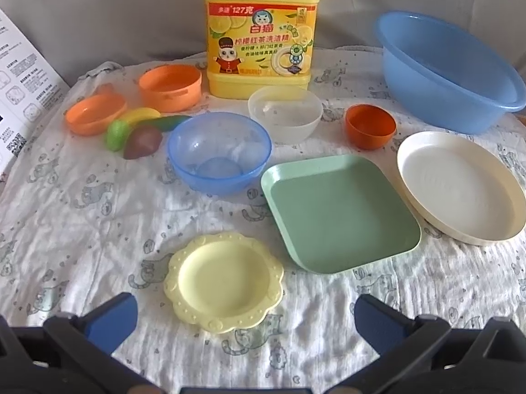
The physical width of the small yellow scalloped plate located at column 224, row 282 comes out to 4 inches.
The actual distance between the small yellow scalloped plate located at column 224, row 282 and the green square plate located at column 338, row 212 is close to 5 inches.
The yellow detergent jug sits 15 inches from the camera.
